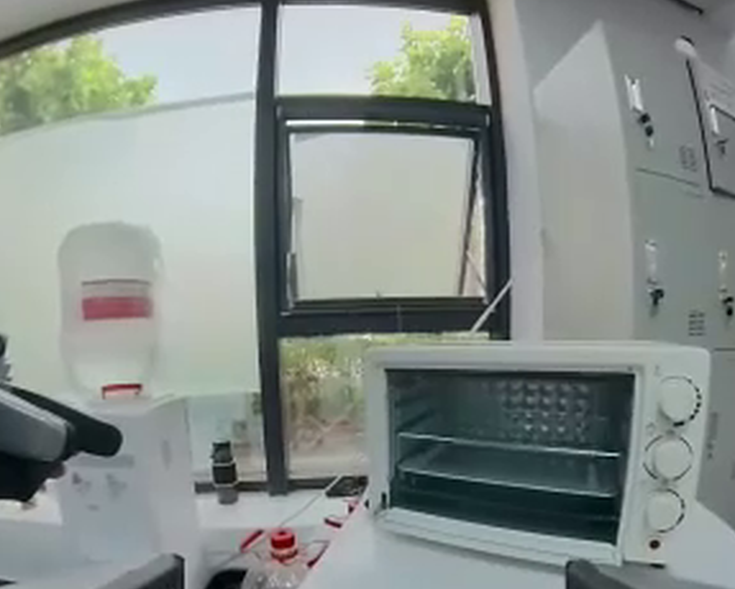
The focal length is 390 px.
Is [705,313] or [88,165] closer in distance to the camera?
[705,313]

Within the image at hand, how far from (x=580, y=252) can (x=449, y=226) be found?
0.71m

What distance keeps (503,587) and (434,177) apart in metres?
1.60

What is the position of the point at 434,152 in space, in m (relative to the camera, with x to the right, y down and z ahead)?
(0.290, -0.632, 1.710)

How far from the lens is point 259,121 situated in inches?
59.39

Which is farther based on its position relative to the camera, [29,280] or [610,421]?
[29,280]

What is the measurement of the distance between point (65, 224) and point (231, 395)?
3.528 ft

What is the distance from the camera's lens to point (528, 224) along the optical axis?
139.4cm

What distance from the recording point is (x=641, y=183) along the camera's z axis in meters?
0.88

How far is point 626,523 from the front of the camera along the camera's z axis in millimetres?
354

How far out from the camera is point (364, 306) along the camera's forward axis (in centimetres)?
151.1

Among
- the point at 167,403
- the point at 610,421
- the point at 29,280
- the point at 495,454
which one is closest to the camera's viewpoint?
the point at 610,421

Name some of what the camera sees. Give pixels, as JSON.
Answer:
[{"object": "wire racks", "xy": [505, 457]}]

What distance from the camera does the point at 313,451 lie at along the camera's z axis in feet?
5.01

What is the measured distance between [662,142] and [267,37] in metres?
1.52

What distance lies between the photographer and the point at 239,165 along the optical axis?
1558mm

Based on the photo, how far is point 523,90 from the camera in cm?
140.0

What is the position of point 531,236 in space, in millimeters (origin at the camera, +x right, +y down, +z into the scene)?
(591, -221, 1376)
